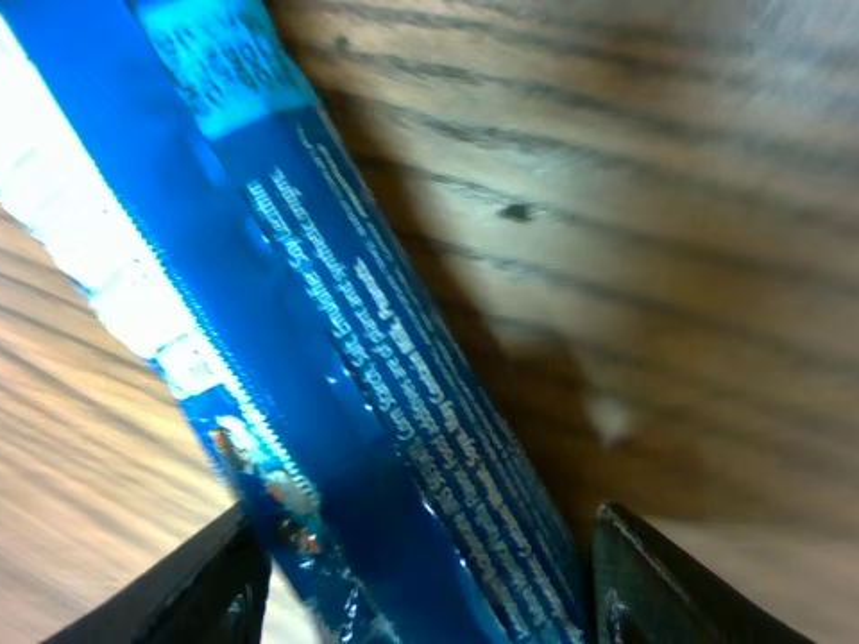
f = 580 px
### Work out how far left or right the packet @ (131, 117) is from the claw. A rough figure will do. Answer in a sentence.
The horizontal offset in the image from the tool tip to the packet @ (131, 117) is 3 centimetres to the left.

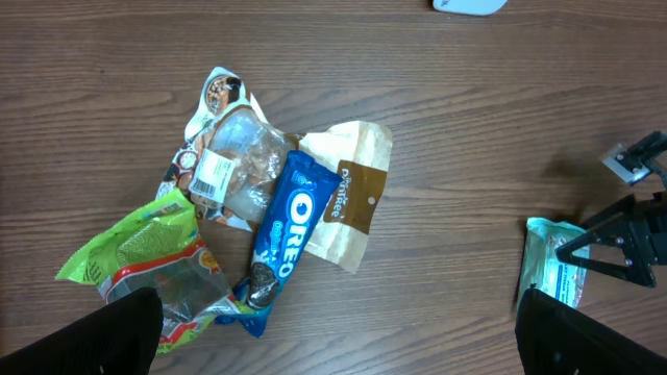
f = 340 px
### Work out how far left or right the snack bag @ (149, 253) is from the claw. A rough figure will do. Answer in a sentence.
The horizontal offset in the image from the tool tip to the snack bag @ (149, 253) is 17 centimetres to the left.

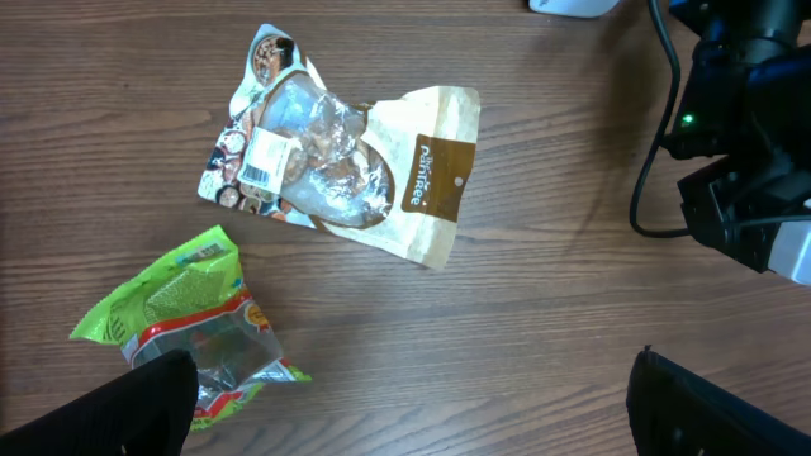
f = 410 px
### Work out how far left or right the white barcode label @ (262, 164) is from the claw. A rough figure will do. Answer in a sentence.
The horizontal offset in the image from the tool tip to the white barcode label @ (262, 164) is 12 centimetres to the left.

